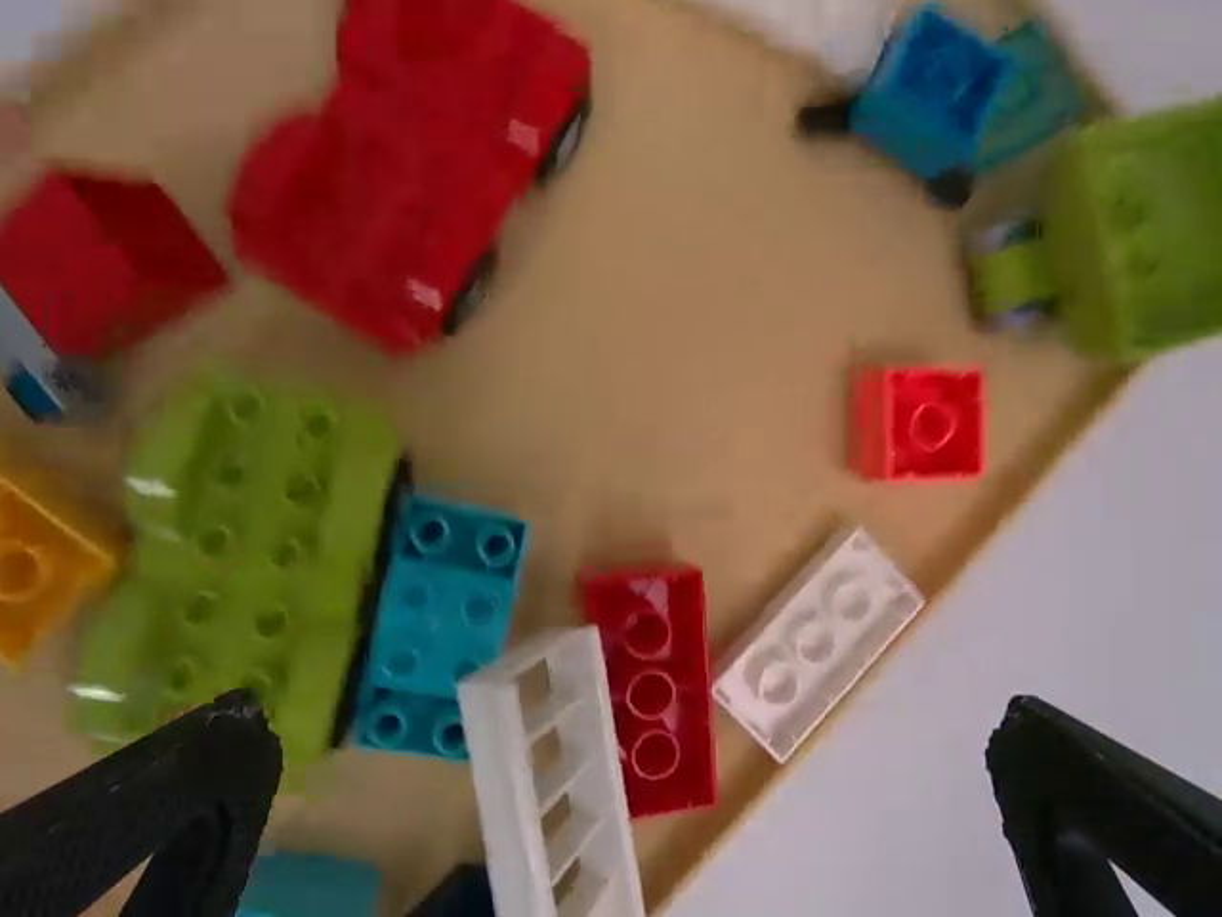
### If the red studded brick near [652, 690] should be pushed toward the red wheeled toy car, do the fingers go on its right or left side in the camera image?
Right

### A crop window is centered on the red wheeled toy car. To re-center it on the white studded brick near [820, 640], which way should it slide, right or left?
Right

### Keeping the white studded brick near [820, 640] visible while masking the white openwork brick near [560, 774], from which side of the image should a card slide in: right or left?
Left

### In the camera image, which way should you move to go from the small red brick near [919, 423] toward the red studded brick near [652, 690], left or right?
Left

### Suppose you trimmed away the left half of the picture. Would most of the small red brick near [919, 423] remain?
Yes

